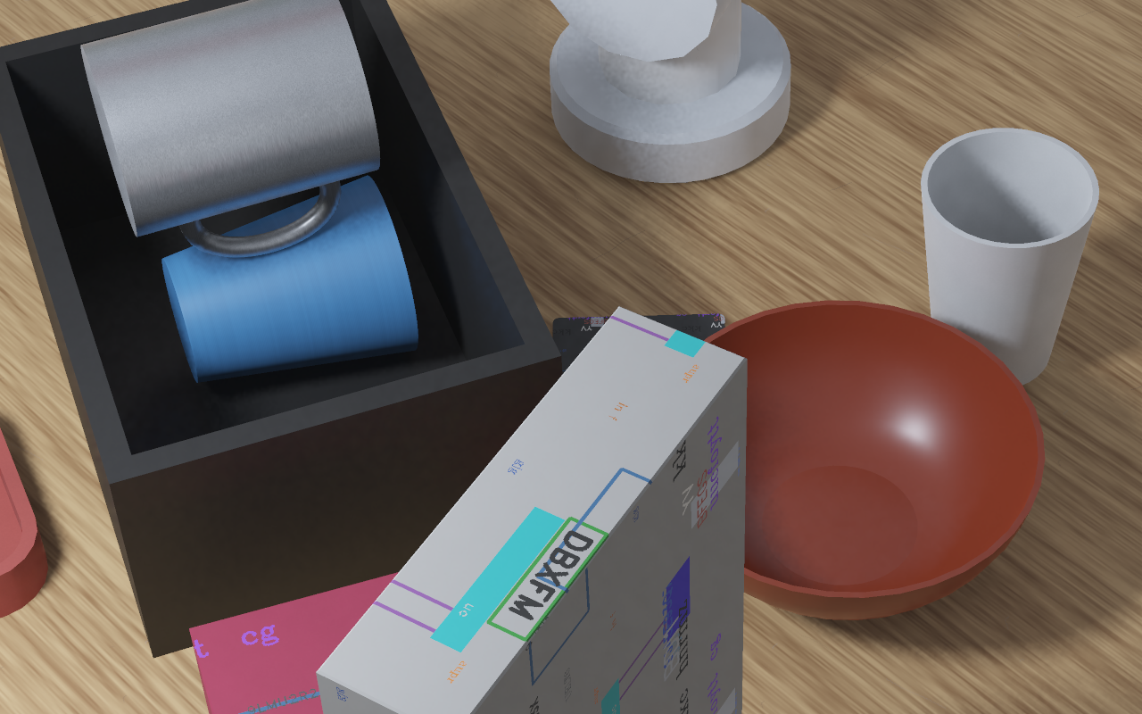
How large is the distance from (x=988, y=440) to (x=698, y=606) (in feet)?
0.983

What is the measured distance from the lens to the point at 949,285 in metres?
1.230

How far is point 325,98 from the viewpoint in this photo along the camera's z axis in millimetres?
1155

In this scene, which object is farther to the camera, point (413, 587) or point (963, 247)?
point (963, 247)

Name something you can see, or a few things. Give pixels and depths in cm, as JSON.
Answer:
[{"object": "bowl", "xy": [876, 458], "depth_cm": 124.1}, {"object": "mug", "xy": [234, 117], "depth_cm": 114.7}]

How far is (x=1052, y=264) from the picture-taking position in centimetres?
120.5

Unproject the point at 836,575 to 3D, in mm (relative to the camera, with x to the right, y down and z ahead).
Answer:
(121, 99, 1196)

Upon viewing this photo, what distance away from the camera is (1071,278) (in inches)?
48.42

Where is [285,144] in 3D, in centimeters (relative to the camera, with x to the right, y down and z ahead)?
(-12.6, -9.4, 115.7)

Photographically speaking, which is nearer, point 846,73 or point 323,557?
point 323,557

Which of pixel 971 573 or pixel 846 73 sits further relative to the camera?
pixel 846 73

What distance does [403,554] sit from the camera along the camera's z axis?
1.193 metres

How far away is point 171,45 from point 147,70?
1.7cm

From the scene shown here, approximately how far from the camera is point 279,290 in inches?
48.67

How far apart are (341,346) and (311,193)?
15.6 cm

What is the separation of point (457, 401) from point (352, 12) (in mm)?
290

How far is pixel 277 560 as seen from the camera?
116.6 cm

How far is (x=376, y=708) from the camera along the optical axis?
0.812 m
